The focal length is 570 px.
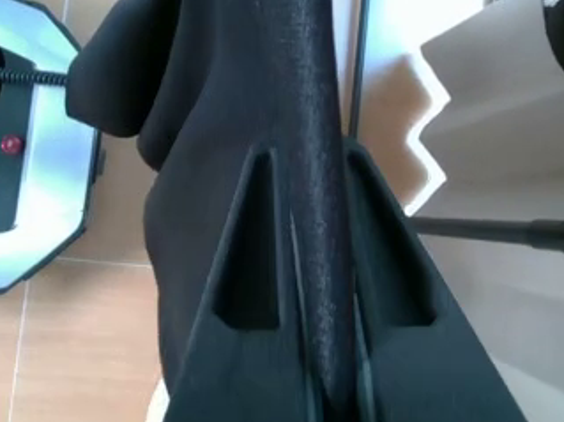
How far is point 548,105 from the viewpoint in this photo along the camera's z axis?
0.92 m

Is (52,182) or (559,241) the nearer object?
(559,241)

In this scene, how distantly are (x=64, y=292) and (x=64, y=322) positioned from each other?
5.8 centimetres

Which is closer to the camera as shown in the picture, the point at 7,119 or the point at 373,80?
the point at 7,119

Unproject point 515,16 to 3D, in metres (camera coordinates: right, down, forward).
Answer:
(0.400, -0.333, 0.966)

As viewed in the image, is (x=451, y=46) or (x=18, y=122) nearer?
(x=18, y=122)

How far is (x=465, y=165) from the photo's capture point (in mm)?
1144

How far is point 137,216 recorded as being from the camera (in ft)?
3.72

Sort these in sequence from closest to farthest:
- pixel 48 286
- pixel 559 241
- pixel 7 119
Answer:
pixel 559 241 < pixel 7 119 < pixel 48 286

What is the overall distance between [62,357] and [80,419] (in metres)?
0.13

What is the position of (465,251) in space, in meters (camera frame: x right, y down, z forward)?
(0.352, 0.077, 1.111)

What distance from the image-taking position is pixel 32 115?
86.0 cm

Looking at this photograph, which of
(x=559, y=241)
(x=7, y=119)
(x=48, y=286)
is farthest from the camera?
(x=48, y=286)

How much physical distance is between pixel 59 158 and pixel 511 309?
77.4 centimetres

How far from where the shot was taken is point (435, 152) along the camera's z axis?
4.101 ft

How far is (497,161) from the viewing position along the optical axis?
3.431ft

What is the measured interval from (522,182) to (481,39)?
0.959 feet

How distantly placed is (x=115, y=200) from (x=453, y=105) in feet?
2.37

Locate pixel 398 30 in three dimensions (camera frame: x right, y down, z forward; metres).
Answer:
(0.261, -0.403, 1.260)

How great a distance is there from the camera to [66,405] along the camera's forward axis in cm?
111.7

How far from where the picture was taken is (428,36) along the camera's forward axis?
1.28 m

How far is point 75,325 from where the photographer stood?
3.652ft

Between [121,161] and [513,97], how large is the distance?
74.2 centimetres
